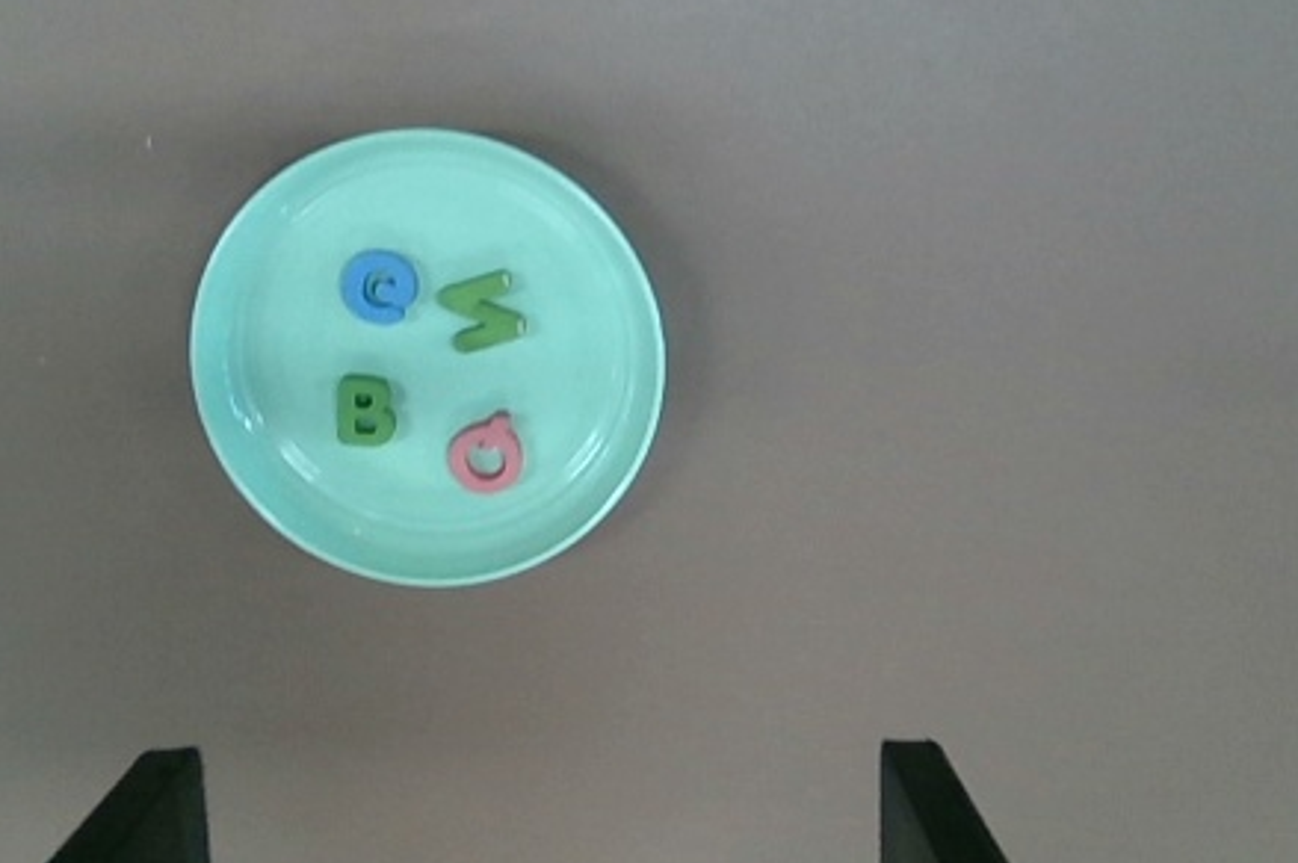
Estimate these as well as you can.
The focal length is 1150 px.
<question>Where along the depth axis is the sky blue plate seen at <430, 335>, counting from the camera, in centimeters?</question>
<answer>Roughly 49.5 centimeters.</answer>
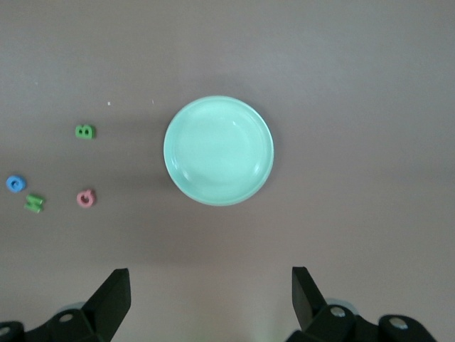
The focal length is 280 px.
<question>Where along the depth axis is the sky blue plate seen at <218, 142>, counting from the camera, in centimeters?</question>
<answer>Roughly 51.2 centimeters.</answer>
